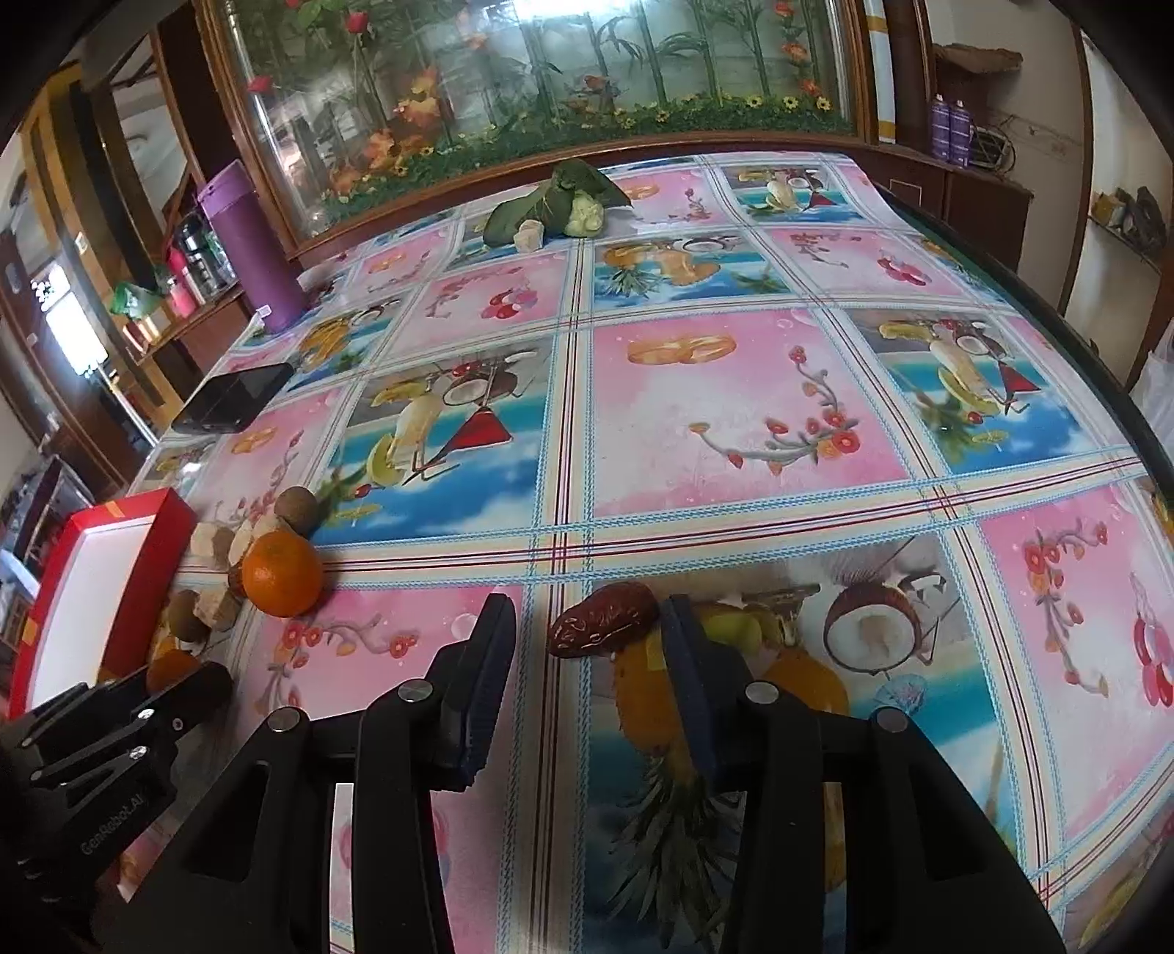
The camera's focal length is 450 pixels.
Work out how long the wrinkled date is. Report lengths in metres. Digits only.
0.033
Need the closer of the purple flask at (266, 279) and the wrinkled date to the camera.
wrinkled date
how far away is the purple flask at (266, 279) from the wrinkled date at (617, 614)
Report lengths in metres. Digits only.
0.526
